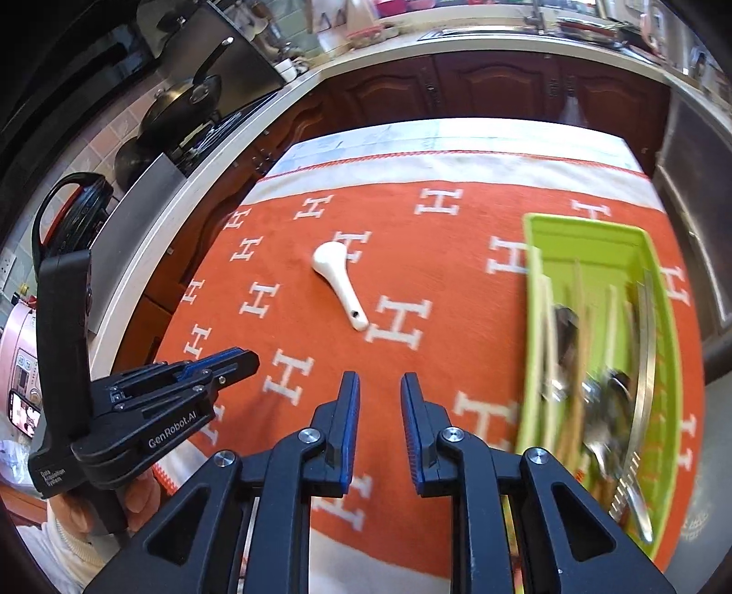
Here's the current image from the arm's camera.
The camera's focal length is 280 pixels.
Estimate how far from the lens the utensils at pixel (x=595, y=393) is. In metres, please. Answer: 0.140
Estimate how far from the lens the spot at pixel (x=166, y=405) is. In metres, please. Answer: 0.098
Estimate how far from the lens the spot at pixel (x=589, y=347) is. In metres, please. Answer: 0.170
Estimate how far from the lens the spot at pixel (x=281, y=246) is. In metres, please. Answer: 0.341
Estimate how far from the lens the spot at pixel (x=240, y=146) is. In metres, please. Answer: 0.470
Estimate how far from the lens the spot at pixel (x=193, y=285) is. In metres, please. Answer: 0.382
